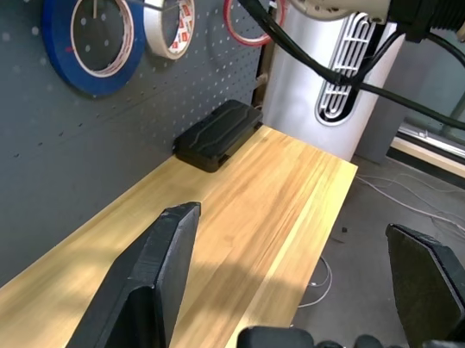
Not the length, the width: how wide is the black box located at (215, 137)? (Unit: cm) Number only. 8.2
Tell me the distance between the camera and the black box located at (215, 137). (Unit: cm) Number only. 57.2
